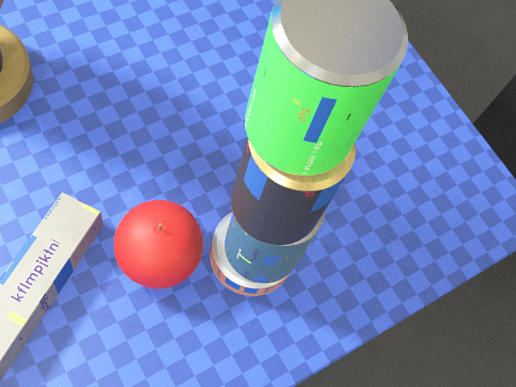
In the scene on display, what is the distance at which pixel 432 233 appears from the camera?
2.336 ft

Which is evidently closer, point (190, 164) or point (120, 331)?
point (120, 331)

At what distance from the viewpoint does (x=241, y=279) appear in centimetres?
62.0

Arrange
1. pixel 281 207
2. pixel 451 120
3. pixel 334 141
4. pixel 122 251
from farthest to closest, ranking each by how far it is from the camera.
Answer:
pixel 451 120
pixel 122 251
pixel 281 207
pixel 334 141

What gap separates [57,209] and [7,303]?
0.098 meters

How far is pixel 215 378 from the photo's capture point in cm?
61.2

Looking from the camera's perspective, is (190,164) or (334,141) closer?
(334,141)

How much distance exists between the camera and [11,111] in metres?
0.682

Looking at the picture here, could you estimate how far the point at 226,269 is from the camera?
0.622 meters

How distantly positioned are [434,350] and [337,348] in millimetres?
731

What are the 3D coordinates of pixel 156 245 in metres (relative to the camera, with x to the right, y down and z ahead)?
(-0.090, 0.046, 0.579)

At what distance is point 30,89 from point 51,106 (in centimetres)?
2.7

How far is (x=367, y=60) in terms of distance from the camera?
0.333 meters

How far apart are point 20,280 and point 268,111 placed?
1.066 feet

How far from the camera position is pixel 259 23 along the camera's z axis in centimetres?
79.7

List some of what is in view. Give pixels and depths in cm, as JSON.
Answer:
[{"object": "can", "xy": [321, 80], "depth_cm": 32.8}]

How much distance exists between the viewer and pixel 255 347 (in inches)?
24.82

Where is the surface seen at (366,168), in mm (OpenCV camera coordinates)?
(122, -28, 734)
